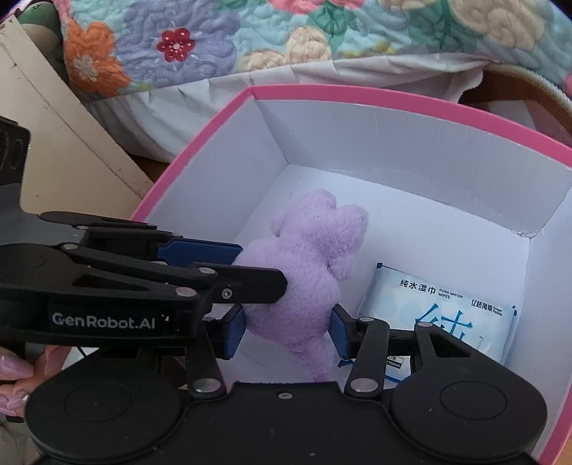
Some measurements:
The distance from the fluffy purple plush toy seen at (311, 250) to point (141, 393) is 11.0 centimetres.
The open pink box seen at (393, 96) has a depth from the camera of 14.8 centimetres.
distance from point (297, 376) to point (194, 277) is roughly 13.6 centimetres
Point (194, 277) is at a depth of 9.7 centimetres.
